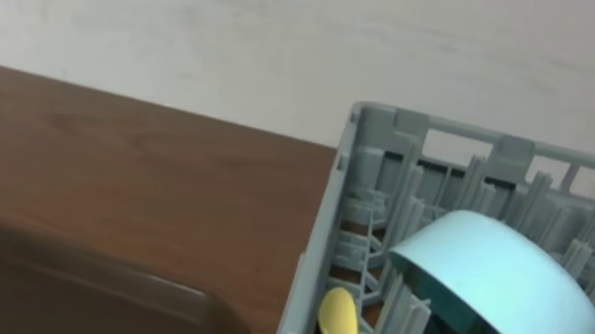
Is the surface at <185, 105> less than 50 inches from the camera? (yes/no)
Yes.
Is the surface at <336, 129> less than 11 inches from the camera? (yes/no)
No.
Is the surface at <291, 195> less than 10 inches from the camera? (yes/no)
No.
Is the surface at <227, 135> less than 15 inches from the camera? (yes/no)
No.
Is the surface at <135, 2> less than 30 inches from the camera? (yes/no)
Yes.
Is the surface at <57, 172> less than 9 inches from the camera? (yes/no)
No.
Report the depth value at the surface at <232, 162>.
21.3 inches.
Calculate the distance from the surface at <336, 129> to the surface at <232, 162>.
Close to 5.2 inches.
